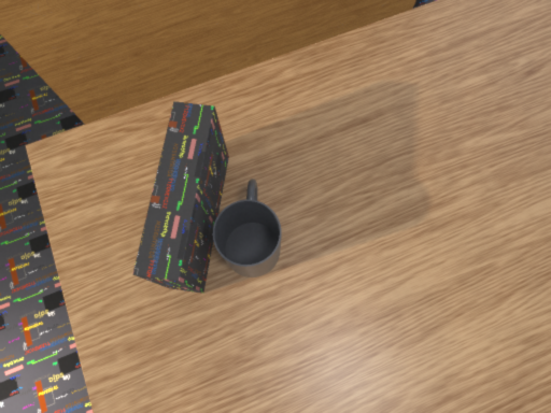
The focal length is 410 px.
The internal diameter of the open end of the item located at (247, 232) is 7 cm.
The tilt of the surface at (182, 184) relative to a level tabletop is 0°.
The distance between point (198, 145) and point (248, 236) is 16 cm.
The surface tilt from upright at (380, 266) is 90°.
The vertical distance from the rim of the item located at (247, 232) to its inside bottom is 10 cm.
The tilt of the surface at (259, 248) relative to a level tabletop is 0°.
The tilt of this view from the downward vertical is 17°.
